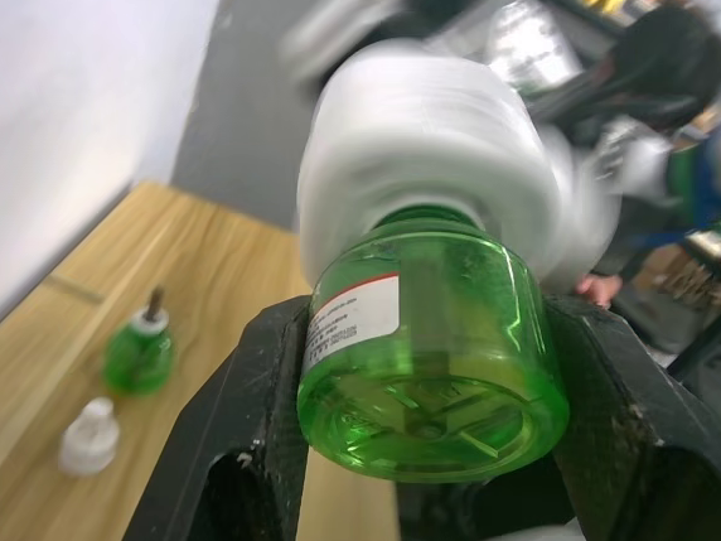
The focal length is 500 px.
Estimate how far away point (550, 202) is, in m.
0.095
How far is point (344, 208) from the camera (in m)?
0.093
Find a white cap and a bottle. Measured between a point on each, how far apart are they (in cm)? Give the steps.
White cap: pixel (88, 436), depth ≈ 26.1 cm
Bottle: pixel (431, 351), depth ≈ 6.4 cm
Offset across the image ≈ 18.0 cm
Depth offset = 26.1 - 6.4 = 19.7 cm
Distance = √(offset across the image² + depth offset²) = √(18.0² + 19.7²) = 26.7 cm
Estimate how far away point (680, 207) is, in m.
0.294
